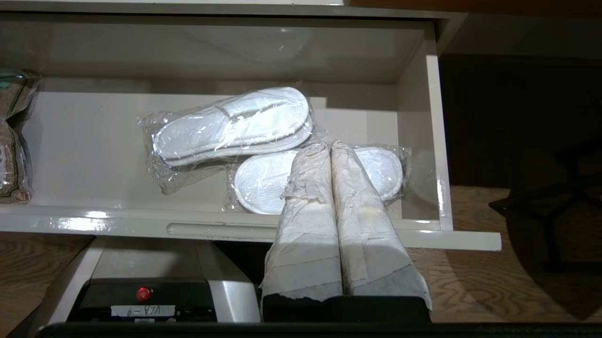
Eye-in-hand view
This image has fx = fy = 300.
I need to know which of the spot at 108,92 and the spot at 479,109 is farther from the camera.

the spot at 479,109

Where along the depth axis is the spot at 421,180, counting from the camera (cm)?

39.6 centimeters

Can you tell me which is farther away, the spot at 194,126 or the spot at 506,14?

the spot at 194,126

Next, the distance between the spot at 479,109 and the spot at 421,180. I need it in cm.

68.7 centimeters

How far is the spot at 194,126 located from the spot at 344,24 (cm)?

28.0 centimeters

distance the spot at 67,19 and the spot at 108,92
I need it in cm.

16.6 centimeters

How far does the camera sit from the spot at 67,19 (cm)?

40.3 centimeters

